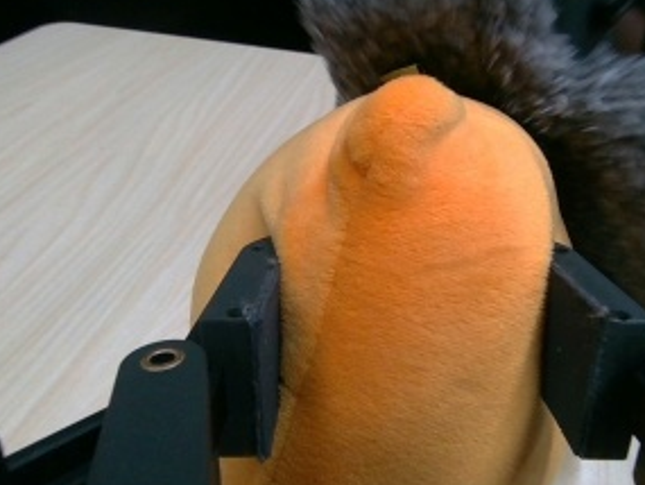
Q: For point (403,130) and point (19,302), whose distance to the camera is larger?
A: Point (19,302) sits farther back.
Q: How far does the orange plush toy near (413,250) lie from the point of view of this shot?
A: I'd say 8.1 centimetres.
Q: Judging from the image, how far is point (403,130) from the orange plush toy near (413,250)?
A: The distance is about 2.0 centimetres.
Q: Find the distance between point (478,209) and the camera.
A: Depth: 8.0 centimetres.
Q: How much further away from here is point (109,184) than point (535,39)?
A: Close to 22.6 centimetres.
